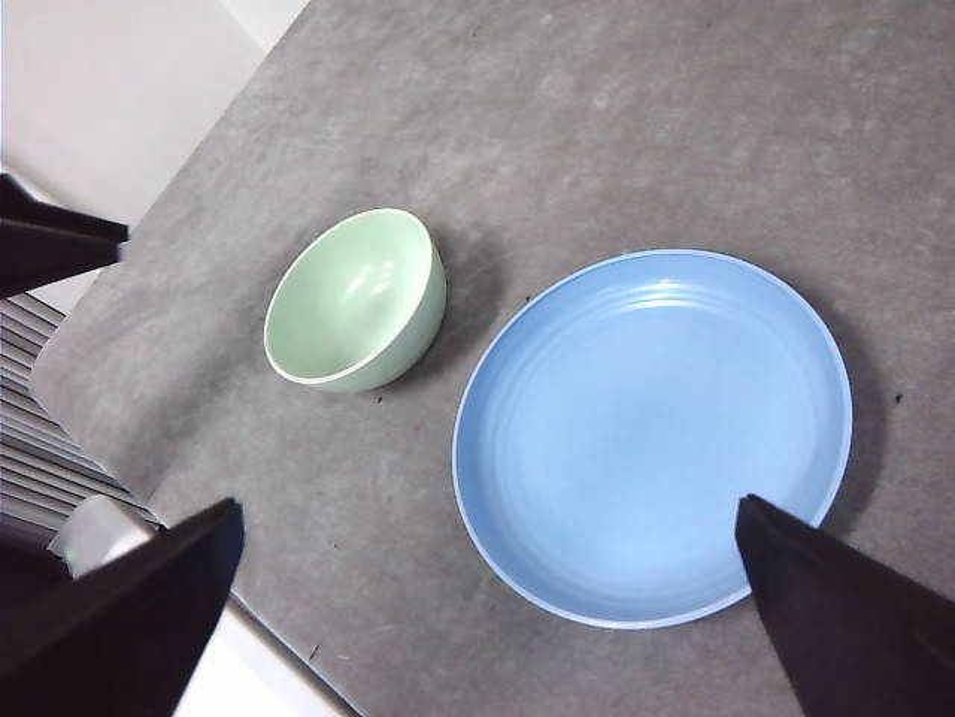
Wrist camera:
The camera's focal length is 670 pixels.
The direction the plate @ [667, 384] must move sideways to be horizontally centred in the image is left.
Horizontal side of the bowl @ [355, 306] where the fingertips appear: right
